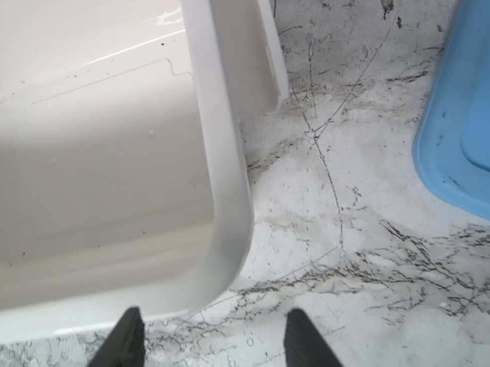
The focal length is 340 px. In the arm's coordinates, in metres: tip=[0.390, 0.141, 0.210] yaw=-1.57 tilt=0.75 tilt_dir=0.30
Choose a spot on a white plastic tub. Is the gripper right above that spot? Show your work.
White plastic tub: at (5, 186)
Going straight down, the gripper lands at: (274, 259)
Offset right in the image ~ -0.286 m
Offset up in the image ~ 0.065 m
Image right, in the arm's axes = (cos(yaw), sin(yaw)) = (cos(-1.57), sin(-1.57)) = (0.001, -1.000)
Image up, in the arm's axes = (-sin(yaw), cos(yaw)) = (1.000, 0.001)
Move = offset right * image right + offset up * image up = -0.286 * (0.001, -1.000) + 0.065 * (1.000, 0.001) = (0.065, 0.286) m
Target = tip + move = (0.390, 0.141) + (0.065, 0.286) = (0.455, 0.427) m
Distance to move = sqrt(0.065**2 + 0.286**2) = 0.293 m
Lined up (within 0.02 m)? 0.293 >= 0.02, so no
